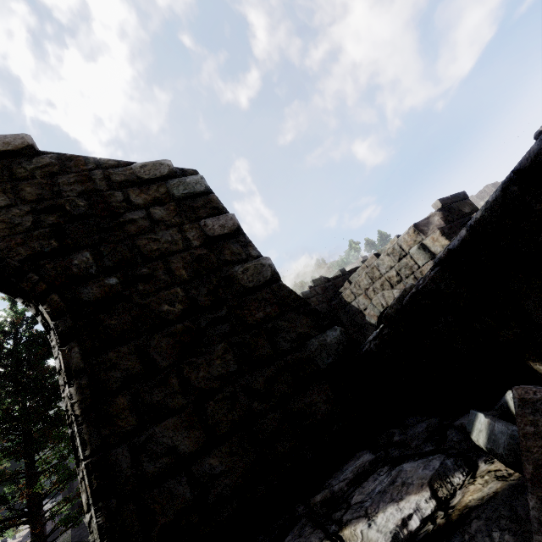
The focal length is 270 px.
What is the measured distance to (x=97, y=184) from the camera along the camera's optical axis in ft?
13.5

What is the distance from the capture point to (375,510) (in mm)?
1799

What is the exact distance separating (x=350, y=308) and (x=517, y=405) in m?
9.79

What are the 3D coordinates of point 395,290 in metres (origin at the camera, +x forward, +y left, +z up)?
(8.27, -3.78, -0.58)

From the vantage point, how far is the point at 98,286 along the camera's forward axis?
3338mm

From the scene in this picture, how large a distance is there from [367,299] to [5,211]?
9338 mm

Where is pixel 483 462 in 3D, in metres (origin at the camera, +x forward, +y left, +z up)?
(1.65, -1.29, -1.16)

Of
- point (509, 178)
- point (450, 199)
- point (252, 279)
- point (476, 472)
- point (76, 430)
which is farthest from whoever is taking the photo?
point (450, 199)

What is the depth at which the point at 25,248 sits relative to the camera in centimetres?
337

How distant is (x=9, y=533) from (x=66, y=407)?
19358 mm

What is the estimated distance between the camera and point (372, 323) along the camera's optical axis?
9.62 meters

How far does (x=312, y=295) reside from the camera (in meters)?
11.4

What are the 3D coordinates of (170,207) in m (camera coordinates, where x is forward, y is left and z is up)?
(4.20, 1.56, 0.98)

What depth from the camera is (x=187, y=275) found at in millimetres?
3686

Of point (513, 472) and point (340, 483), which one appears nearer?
point (513, 472)

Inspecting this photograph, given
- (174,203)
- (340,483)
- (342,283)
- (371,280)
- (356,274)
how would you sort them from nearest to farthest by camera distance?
1. (340,483)
2. (174,203)
3. (371,280)
4. (356,274)
5. (342,283)

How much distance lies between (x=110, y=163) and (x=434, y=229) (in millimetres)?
7195

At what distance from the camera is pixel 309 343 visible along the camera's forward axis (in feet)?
11.7

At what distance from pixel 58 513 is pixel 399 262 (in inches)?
832

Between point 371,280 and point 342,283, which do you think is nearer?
point 371,280

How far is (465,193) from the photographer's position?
25.3ft

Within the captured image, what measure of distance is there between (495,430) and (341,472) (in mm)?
1746

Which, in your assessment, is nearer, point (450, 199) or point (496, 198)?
point (496, 198)
